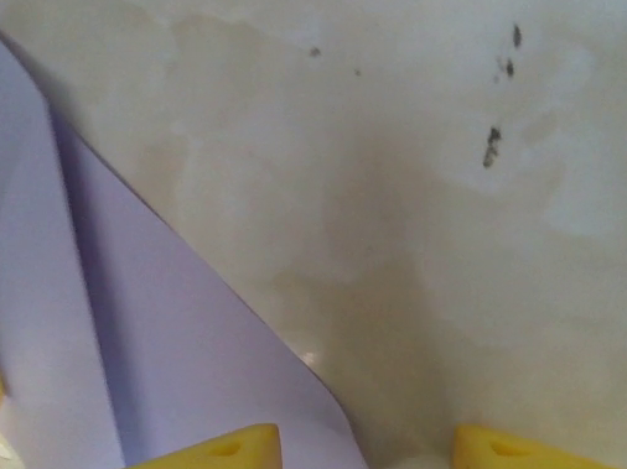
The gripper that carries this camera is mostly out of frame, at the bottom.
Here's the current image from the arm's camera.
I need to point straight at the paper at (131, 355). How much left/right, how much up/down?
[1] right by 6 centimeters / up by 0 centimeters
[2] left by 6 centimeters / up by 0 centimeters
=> 2
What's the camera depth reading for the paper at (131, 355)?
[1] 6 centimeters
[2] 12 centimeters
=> 2
